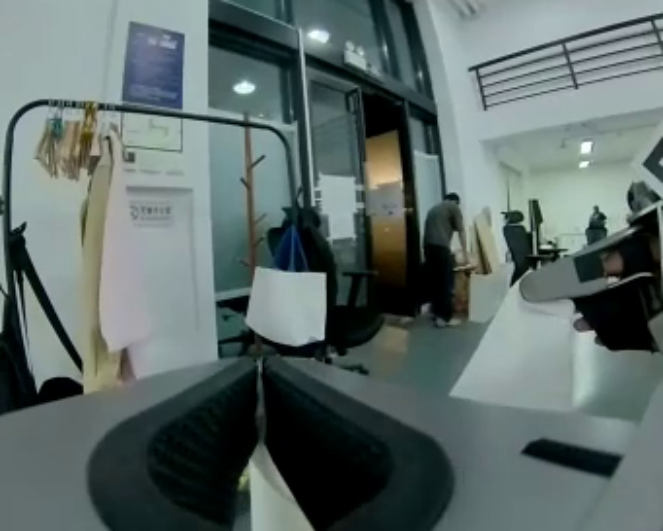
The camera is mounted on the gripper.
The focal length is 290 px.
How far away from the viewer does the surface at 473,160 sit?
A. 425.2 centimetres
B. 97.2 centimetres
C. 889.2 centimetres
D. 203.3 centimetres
A
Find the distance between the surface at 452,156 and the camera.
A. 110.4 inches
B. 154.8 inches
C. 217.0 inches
B
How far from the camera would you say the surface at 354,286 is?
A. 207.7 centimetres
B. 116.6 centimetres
A
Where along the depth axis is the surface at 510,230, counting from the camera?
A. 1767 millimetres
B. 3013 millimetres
B
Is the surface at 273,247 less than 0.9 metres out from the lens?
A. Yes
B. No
B
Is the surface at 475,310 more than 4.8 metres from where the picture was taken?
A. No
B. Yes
A
